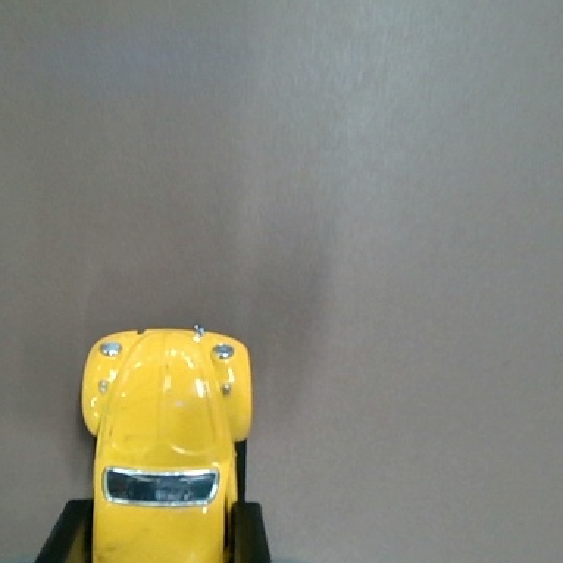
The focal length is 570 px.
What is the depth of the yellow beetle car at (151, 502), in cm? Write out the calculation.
Physical size ≈ 3.7 cm
Edges: (95, 504), (236, 500)
Size in the image = √((236 - 95)² + (504 - 500)²) = 141 px
Distance = focal length × physical size / size in the image = 570 × 3.7 / 141 = 15.0 cm
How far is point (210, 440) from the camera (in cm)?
14.6
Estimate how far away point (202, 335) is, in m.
0.160
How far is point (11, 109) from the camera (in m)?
0.173
